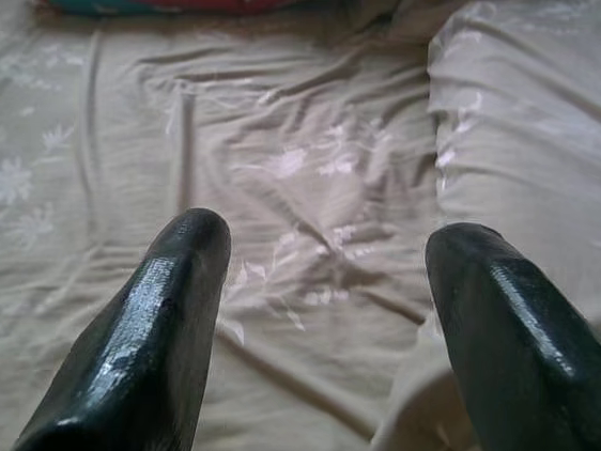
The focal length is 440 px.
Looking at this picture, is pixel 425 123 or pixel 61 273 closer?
pixel 61 273

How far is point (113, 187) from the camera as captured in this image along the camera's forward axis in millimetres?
553

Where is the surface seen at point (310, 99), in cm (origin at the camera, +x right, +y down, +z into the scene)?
(1.5, -19.4, 65.4)

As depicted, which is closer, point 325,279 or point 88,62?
point 325,279

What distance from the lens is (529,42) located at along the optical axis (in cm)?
52.5

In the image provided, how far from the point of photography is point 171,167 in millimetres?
572

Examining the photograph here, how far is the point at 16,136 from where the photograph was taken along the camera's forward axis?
634mm

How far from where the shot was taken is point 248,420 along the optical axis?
0.359m

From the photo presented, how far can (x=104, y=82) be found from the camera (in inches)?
27.94

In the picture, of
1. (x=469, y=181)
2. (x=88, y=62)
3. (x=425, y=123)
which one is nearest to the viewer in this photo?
(x=469, y=181)

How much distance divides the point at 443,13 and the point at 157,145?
52.9 cm

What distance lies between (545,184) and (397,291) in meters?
0.167

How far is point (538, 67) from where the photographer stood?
1.608ft

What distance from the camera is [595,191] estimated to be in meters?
0.363

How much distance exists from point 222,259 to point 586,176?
0.389 metres

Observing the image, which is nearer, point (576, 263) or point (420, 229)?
point (576, 263)

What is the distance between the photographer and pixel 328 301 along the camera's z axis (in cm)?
42.8

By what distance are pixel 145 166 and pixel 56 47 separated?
432 millimetres

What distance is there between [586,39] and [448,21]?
179 millimetres

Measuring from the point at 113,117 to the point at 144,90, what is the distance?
2.92 inches

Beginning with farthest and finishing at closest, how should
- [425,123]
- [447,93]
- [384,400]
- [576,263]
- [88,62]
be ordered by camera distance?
[88,62] → [425,123] → [447,93] → [384,400] → [576,263]

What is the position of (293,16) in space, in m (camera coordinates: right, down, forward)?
(-0.014, -0.403, 0.810)

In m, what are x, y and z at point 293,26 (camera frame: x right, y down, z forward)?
(-0.013, -0.375, 0.792)
